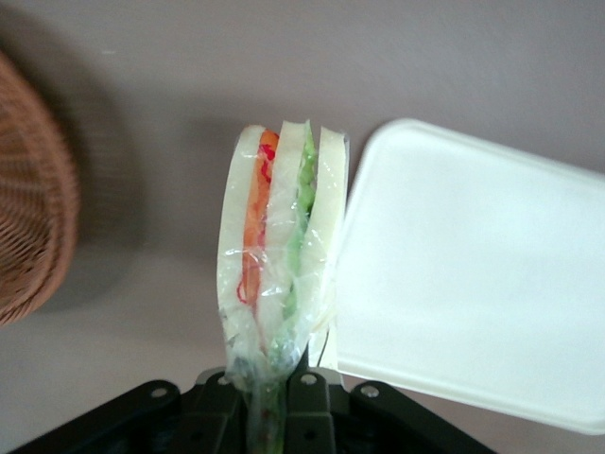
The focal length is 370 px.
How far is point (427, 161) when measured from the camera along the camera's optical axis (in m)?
0.313

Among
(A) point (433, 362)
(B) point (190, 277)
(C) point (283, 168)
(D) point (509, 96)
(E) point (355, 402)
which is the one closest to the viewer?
(E) point (355, 402)

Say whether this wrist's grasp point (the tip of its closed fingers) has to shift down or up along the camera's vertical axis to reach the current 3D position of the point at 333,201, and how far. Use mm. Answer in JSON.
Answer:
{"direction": "up", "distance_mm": 64}

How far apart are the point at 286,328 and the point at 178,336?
1.043 feet

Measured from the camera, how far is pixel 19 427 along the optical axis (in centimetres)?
46.3

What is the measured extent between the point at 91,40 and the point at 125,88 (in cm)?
4.1

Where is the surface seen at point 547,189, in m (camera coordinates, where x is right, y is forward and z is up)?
(0.213, 0.319, 0.037)

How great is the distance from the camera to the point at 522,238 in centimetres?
33.8

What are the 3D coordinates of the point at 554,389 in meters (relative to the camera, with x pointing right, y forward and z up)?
(0.278, 0.407, -0.175)

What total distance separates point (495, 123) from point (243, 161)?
9.68 inches

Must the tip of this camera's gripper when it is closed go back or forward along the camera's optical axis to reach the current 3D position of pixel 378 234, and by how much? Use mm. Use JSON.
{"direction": "forward", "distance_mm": 176}

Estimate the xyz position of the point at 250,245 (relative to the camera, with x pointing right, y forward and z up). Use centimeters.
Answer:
(-1.9, 13.0, -0.5)

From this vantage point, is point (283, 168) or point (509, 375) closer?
point (283, 168)

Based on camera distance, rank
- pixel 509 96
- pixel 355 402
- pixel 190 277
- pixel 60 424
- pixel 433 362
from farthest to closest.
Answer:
pixel 60 424 > pixel 433 362 > pixel 190 277 > pixel 509 96 > pixel 355 402

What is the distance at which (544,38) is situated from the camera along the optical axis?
277 millimetres

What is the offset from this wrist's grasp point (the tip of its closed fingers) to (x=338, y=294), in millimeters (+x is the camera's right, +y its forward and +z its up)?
(46, 201, -10)

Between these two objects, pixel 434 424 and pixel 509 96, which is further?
pixel 509 96

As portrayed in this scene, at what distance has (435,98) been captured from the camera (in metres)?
0.295

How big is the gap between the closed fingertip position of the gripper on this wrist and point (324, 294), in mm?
49

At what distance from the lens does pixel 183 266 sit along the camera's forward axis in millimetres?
363

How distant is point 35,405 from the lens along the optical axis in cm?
44.6

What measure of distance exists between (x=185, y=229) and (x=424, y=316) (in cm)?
25.3

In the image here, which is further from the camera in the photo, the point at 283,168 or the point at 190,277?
the point at 190,277

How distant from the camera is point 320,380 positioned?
115 mm

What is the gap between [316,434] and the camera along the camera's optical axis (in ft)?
0.278

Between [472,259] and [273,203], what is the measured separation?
0.274 meters

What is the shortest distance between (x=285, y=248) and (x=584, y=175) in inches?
12.36
